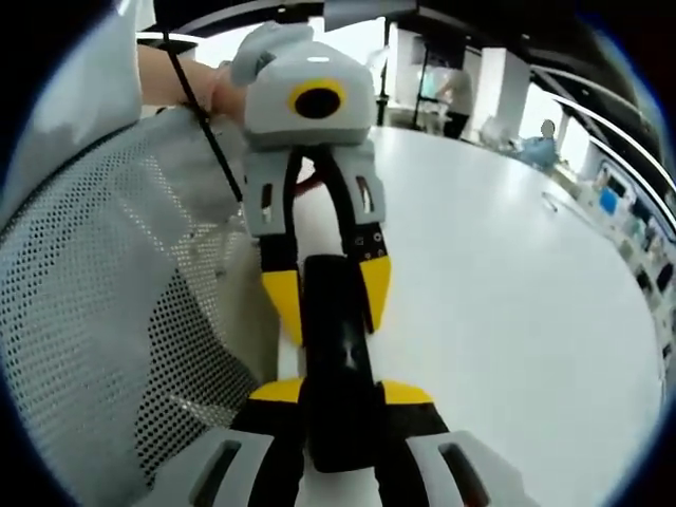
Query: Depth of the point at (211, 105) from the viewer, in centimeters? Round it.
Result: 13
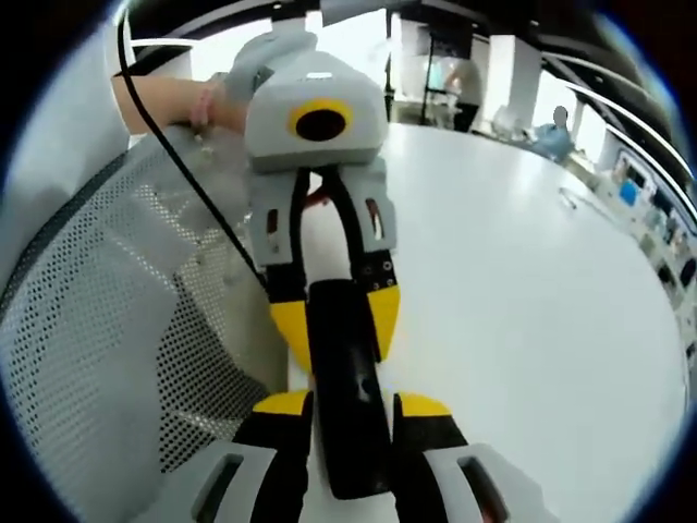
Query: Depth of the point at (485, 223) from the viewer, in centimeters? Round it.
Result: 25
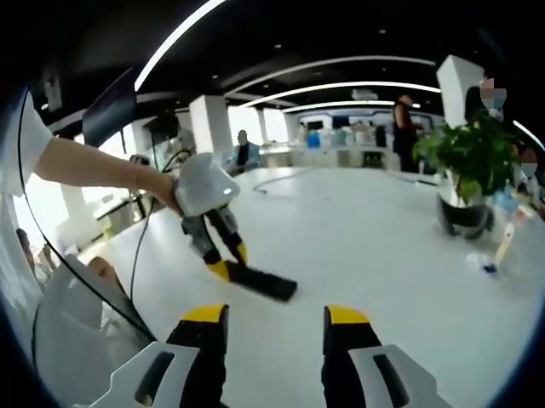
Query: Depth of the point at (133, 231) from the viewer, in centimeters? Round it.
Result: 60
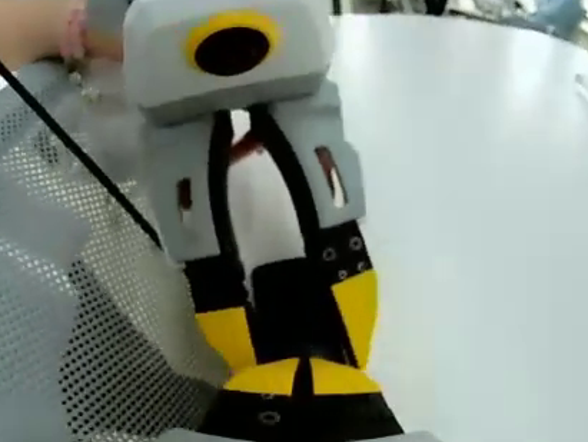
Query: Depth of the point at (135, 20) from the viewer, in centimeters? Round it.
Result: 6
